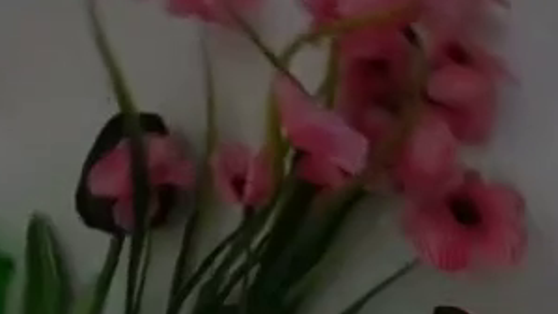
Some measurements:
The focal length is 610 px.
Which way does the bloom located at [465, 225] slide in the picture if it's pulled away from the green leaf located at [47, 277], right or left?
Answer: right
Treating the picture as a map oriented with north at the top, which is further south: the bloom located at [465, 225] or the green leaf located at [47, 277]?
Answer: the green leaf
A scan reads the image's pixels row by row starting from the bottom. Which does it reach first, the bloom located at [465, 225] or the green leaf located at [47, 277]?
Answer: the green leaf
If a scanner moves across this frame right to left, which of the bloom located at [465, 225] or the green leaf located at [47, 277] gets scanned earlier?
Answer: the bloom
